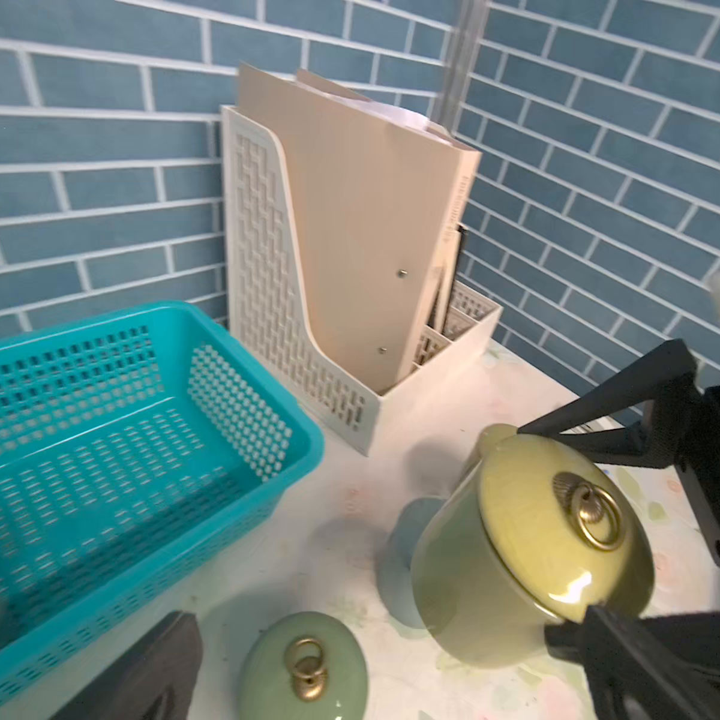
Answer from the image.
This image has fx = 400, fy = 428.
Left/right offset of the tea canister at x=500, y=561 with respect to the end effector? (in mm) 37 millimetres to the right
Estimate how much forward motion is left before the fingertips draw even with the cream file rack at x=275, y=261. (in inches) 15.6 inches
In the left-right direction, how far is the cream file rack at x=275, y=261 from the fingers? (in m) 0.127 metres to the left
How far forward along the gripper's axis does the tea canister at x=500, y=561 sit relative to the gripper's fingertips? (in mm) 33 millimetres
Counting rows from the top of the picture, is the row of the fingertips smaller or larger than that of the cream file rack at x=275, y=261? larger
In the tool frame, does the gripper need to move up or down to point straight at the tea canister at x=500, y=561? down
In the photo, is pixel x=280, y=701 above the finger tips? no
